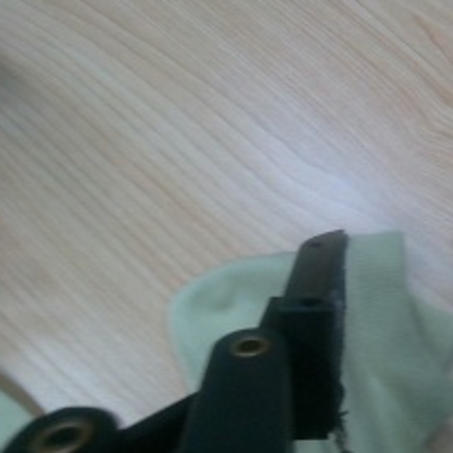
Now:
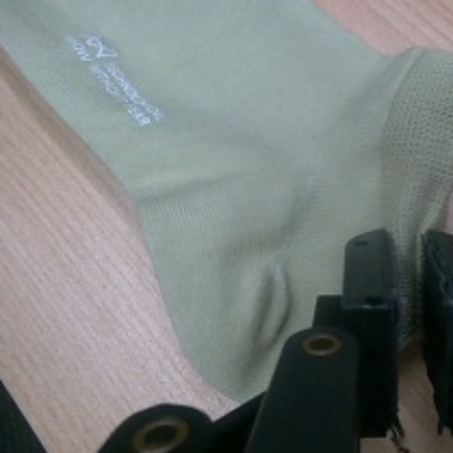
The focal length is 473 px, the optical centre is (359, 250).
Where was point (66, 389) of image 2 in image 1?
out of view
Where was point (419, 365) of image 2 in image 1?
on the gripper
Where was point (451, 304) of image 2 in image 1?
on the gripper
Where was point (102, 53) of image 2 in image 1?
out of view
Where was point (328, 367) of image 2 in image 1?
on the gripper
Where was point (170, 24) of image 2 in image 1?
out of view
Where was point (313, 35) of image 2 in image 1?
out of view
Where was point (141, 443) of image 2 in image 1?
on the gripper
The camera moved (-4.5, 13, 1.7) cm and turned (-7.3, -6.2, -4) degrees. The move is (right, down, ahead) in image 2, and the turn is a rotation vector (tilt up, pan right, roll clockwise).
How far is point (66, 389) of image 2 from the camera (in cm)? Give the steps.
In image 1: out of view, so can't triangulate
Estimated depth ≈ 10.9 cm
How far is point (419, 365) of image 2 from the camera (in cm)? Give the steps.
In image 1: it moves with the camera, so can't triangulate
Estimated depth ≈ 9.2 cm
